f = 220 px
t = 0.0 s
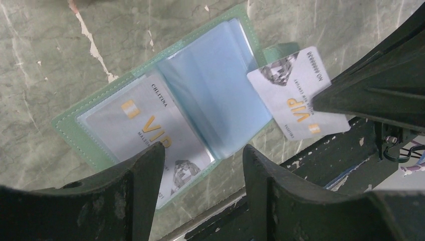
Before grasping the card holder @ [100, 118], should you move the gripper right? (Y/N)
N

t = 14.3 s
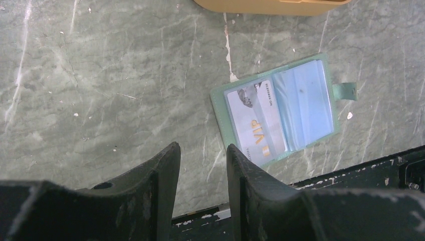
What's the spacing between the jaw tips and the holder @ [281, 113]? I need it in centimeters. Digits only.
12.9

